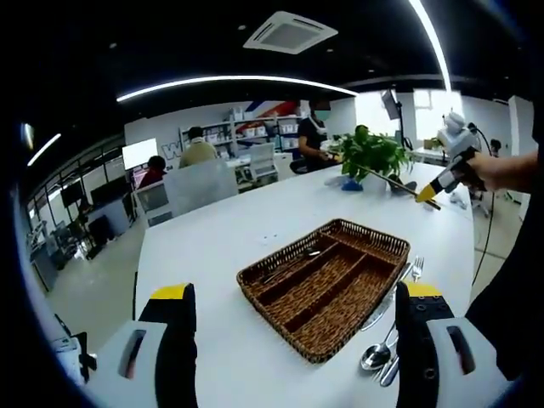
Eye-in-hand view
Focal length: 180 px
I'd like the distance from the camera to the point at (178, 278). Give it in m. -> That's 0.416m.
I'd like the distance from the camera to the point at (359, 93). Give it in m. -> That's 4.579m.
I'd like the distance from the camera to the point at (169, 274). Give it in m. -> That's 0.429m.
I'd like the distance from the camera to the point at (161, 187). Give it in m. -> That's 1.470m.
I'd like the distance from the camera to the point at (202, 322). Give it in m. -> That's 0.282m.
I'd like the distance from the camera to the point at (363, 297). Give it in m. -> That's 0.309m.
